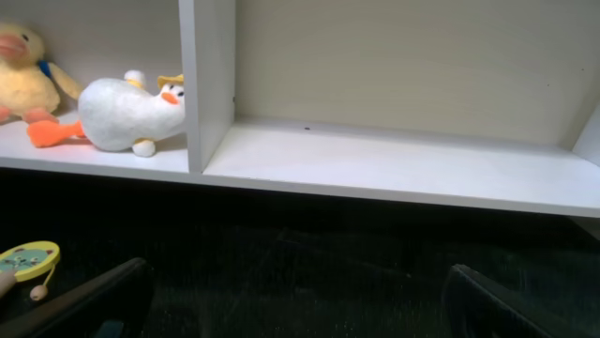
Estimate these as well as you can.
Q1. Does the end effector have to travel left to line up with the white plush duck near (x=127, y=112)? Reply YES or NO.
A1. YES.

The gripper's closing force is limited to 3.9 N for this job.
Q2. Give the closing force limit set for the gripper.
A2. 3.9 N

Q3. How far do the fingertips need to slide left or right to match up with the small rattle drum near (x=27, y=260)? No need to be exact.
A3. 25cm to the left.

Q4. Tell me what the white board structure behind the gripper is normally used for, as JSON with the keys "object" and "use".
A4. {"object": "shelf", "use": "storing or displaying things"}

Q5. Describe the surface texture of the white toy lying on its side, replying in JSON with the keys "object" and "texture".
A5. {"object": "white toy", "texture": "soft and plush"}

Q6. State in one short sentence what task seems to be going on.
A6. A robot gripper seems to be placing or picking up toys at a white shelf.

